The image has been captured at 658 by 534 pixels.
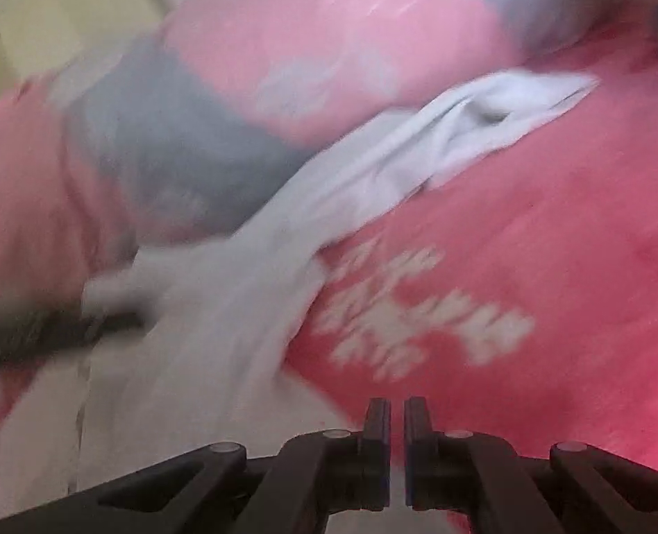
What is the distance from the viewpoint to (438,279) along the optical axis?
0.786 ft

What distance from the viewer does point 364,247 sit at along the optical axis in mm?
315

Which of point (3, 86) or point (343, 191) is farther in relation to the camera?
point (3, 86)

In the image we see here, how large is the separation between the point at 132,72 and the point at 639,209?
0.410m

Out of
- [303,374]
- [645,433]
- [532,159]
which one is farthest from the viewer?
[532,159]

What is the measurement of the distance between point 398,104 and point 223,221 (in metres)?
0.189

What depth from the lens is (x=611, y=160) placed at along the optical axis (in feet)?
0.793

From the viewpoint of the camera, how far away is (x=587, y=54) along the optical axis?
16.27 inches

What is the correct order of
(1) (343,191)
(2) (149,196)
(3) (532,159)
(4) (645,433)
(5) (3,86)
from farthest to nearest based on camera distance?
1. (5) (3,86)
2. (2) (149,196)
3. (1) (343,191)
4. (3) (532,159)
5. (4) (645,433)

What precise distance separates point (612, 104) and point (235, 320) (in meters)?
0.283

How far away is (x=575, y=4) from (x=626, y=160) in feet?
0.894

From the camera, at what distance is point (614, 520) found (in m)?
0.057

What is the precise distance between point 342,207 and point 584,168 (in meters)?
0.162

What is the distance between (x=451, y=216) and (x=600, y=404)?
0.553ft

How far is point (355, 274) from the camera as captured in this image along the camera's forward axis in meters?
0.291

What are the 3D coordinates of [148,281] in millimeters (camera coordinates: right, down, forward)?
(-146, 10, 401)

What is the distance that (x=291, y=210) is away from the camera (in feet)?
1.195

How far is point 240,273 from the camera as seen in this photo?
0.346 meters

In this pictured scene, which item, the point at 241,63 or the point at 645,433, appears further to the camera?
the point at 241,63

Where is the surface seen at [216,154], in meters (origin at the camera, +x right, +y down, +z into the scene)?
(-0.095, -0.093, 0.420)

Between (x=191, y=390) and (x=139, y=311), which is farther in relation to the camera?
(x=139, y=311)

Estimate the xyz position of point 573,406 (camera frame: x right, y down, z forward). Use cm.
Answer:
(7.3, 4.2, 14.0)

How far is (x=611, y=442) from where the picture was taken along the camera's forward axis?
0.124 metres
